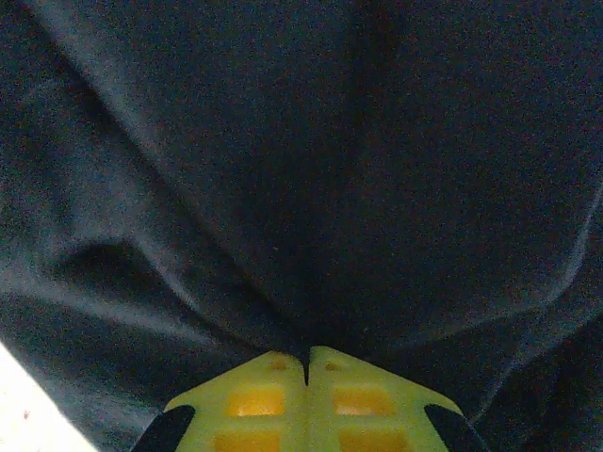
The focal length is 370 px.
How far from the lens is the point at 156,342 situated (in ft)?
0.37

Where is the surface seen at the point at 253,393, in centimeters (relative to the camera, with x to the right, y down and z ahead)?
(-1.0, 3.2, 7.2)

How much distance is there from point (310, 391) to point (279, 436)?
0.042ft

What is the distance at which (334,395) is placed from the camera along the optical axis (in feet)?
0.23

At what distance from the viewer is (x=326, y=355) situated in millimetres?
84

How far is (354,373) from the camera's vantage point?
75 mm

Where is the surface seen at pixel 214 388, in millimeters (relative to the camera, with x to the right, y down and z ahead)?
(-17, 30, 70)

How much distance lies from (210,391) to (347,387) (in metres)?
0.03

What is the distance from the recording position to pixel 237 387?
0.234 feet

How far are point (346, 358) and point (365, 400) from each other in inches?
0.45

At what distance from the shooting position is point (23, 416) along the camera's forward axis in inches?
6.17

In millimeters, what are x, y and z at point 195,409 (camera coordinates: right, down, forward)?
(-19, 31, 63)

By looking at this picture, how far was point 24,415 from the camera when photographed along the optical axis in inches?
6.17

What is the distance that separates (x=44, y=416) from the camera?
0.512 feet

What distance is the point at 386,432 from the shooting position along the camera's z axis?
2.30 inches
